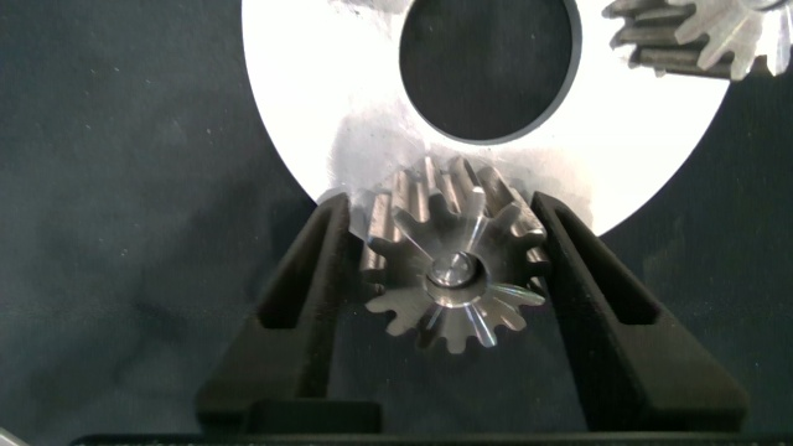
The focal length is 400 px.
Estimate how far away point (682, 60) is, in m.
0.092
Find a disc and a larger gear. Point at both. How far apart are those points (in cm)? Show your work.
Disc: pixel (607, 146), depth ≈ 12.0 cm
Larger gear: pixel (455, 259), depth ≈ 10.6 cm
Difference in the image plane ≈ 5.8 cm
Depth difference = 12.0 - 10.6 = 1.4 cm
Distance = √(difference in the image plane² + depth difference²) = √(5.8² + 1.4²) = 6.0 cm
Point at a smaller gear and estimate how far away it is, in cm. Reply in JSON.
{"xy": [703, 37], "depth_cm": 8.6}
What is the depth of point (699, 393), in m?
0.064
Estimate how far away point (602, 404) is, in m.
0.077
